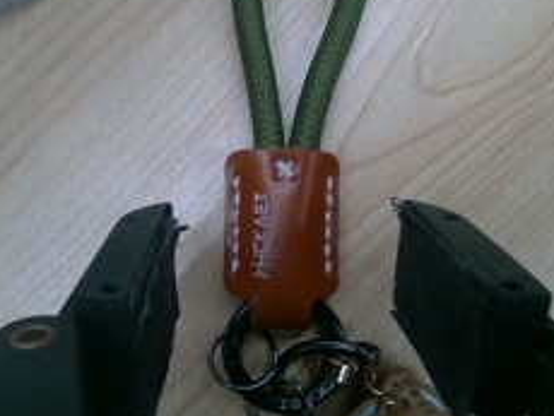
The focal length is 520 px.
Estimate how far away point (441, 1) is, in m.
0.13
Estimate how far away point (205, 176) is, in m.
0.13
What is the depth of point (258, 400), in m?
0.12
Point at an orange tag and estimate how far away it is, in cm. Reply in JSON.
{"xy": [280, 272], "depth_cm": 11.4}
